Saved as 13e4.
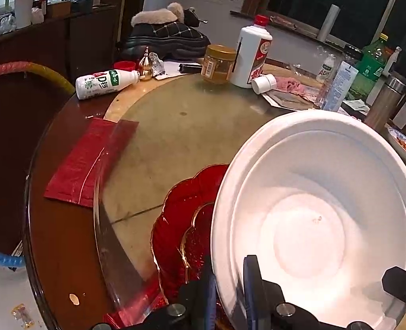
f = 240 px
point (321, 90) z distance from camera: 594 millimetres
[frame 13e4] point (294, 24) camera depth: 1476 millimetres
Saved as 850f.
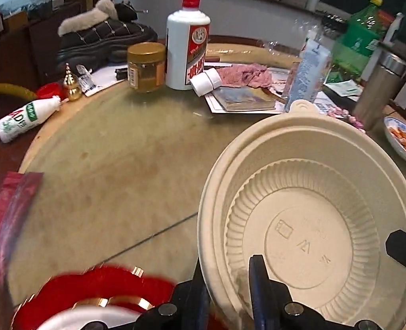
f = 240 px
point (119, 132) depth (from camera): 400 millimetres
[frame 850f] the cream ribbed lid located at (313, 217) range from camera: 152 millimetres
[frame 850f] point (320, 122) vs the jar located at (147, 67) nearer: point (320, 122)
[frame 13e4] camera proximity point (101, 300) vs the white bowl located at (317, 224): the white bowl located at (317, 224)
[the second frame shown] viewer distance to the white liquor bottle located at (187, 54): 407 millimetres
